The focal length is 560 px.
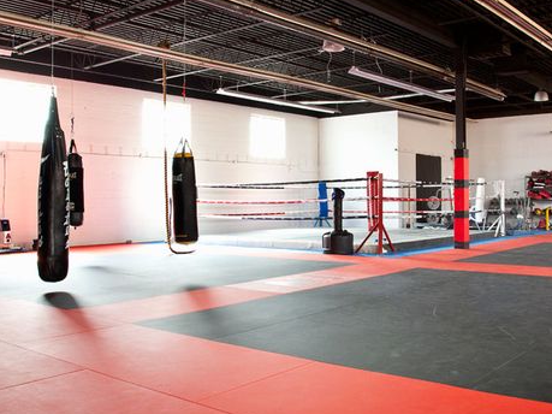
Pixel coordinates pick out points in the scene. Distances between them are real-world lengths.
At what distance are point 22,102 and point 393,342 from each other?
36.7 ft

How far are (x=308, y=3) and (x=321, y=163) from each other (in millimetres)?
10305

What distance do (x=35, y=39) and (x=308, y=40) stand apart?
18.1ft

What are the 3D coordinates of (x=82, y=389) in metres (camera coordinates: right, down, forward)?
(-1.09, 1.03, 3.28)

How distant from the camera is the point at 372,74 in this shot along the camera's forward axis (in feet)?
40.4

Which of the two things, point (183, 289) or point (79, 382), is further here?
point (183, 289)

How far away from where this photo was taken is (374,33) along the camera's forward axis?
1126cm

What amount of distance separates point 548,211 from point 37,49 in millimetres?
15320

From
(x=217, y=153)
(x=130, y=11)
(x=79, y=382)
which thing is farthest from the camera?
(x=217, y=153)

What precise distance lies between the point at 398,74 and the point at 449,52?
2.49 meters

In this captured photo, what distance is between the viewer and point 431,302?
5.48 meters

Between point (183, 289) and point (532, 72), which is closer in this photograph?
point (183, 289)

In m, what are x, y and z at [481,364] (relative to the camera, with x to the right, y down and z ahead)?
(1.30, 0.99, 3.44)

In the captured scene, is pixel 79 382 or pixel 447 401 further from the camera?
pixel 79 382

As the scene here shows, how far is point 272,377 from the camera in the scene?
3355 mm

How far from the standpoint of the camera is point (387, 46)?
12.2 meters

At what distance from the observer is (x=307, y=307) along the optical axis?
17.8 feet

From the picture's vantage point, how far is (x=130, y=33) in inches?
459

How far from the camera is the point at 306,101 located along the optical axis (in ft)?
60.2

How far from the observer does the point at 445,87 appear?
16.6 meters

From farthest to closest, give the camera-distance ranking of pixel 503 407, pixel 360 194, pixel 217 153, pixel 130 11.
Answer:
pixel 360 194, pixel 217 153, pixel 130 11, pixel 503 407

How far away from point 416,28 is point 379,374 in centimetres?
797

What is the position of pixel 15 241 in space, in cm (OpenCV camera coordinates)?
(-549, 72, 1235)
